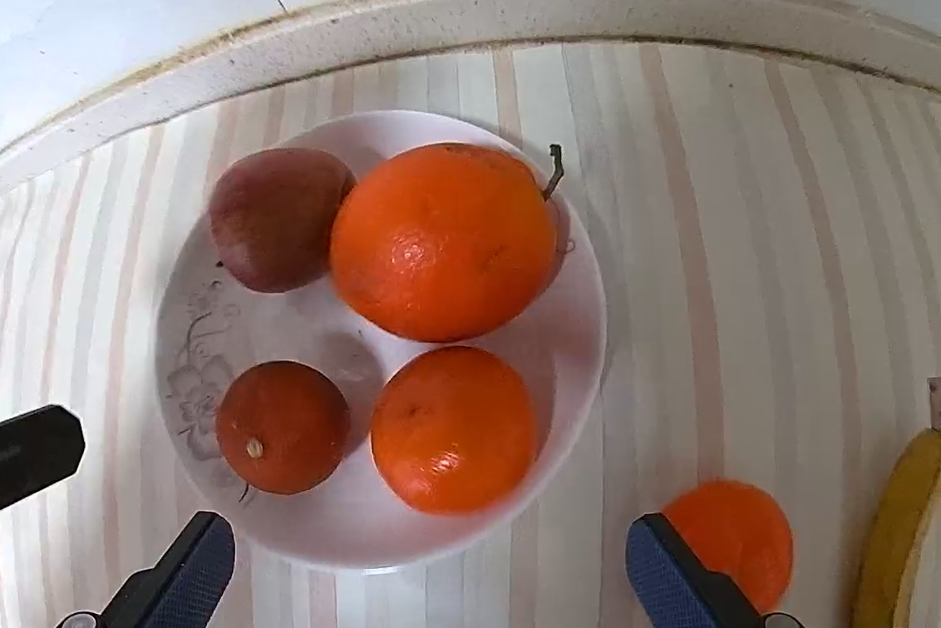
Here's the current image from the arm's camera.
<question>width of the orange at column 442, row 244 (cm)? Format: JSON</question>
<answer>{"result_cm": 8.0}</answer>
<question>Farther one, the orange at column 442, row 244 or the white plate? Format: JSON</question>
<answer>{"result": "white plate"}</answer>
